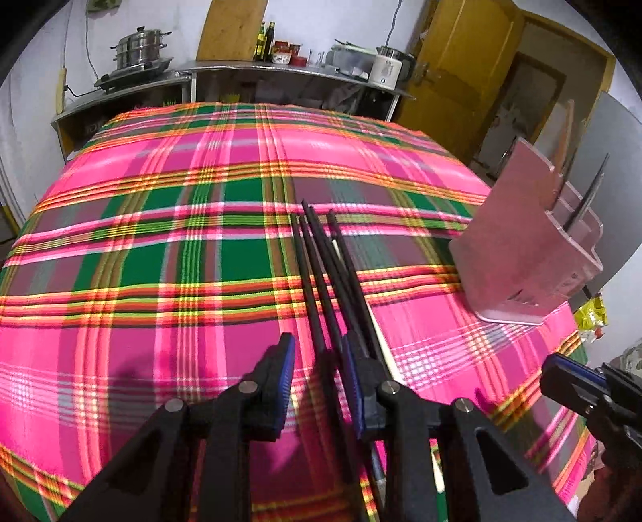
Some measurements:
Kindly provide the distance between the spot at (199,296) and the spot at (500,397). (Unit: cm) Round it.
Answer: approx 23 centimeters
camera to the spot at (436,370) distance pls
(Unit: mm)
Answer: Roughly 144 millimeters.
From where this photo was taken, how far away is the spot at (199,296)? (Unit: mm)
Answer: Approximately 142 millimeters.
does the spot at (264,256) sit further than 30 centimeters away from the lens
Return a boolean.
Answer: false
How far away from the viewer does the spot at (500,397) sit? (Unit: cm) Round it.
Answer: The spot at (500,397) sits about 14 centimeters away.
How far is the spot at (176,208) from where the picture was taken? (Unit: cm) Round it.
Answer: Roughly 18 centimeters.
